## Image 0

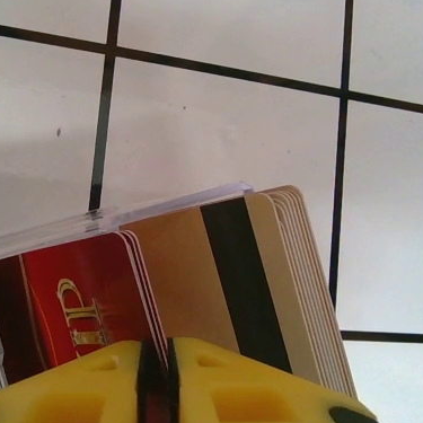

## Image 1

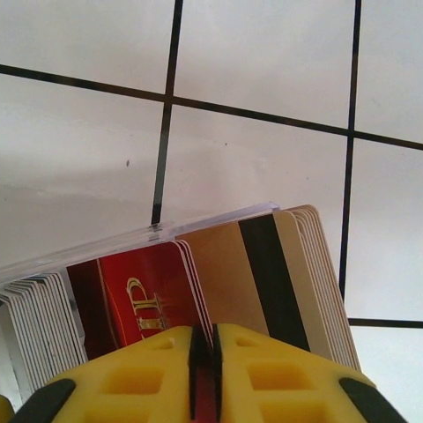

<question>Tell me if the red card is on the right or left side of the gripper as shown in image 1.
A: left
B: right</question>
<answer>A</answer>
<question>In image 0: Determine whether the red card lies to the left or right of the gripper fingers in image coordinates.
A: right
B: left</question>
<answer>B</answer>
